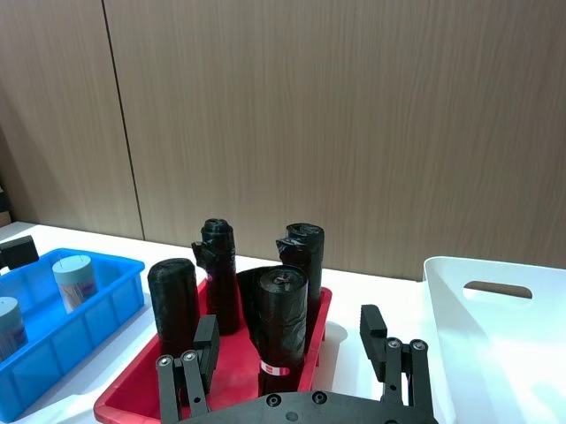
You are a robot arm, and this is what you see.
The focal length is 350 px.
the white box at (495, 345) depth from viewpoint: 45.1 cm.
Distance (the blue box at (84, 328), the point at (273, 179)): 36.4 cm.
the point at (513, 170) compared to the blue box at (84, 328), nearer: The blue box at (84, 328).
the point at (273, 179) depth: 62.4 cm.
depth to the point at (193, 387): 12.4 cm.
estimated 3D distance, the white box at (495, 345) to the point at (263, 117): 47.8 cm.
